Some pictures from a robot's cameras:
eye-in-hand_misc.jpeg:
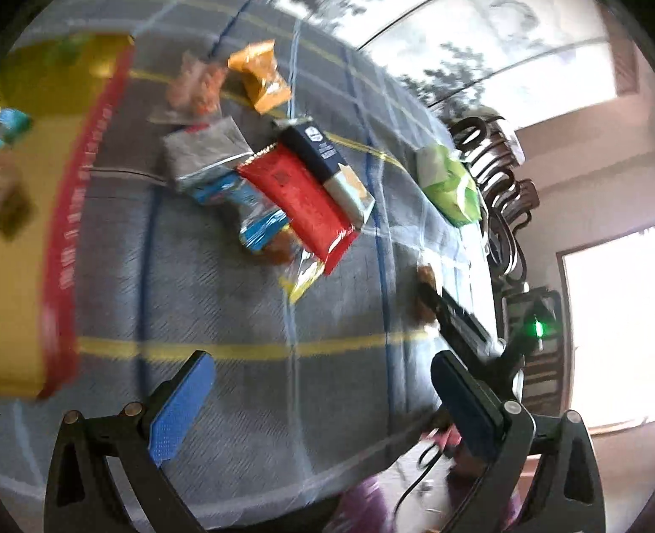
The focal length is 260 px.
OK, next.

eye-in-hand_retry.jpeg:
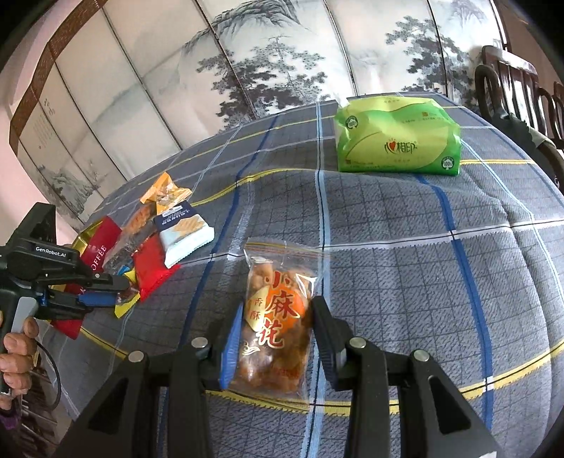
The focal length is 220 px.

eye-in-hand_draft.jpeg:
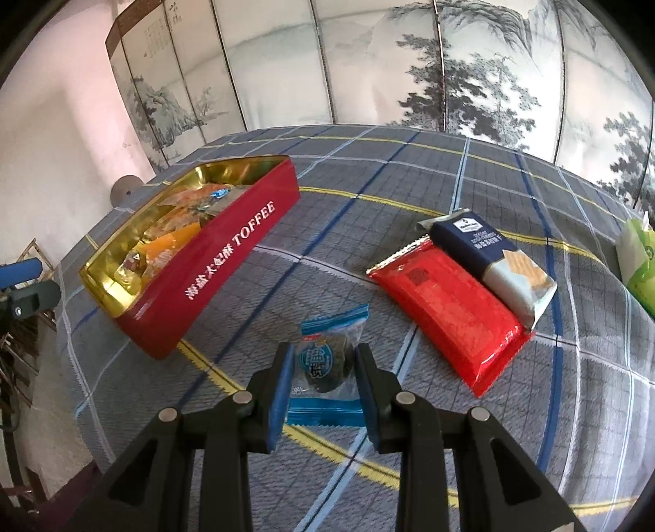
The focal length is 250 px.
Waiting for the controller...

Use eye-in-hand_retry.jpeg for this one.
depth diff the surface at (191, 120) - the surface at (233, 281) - 80.0 cm.
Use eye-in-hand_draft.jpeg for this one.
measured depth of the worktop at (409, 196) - 24.5 cm.
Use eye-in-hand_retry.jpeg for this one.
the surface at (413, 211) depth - 14.6 cm.
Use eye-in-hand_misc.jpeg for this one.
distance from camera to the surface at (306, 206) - 20.0 cm.
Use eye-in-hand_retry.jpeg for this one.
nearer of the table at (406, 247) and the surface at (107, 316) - The table at (406, 247).
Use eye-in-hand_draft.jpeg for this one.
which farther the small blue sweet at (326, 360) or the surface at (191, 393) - The surface at (191, 393).
